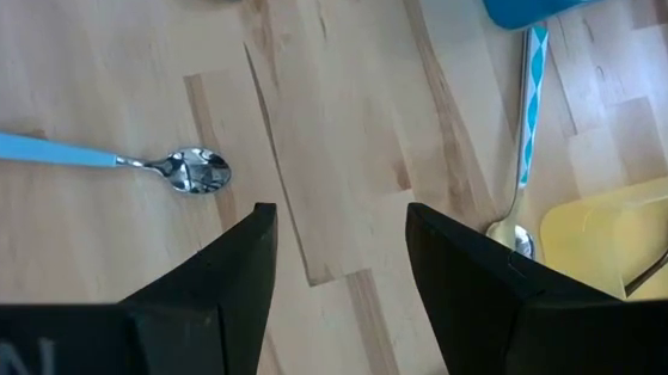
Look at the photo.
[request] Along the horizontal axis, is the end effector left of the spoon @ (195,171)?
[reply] No
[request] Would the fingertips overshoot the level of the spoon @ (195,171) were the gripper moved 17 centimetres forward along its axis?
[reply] Yes
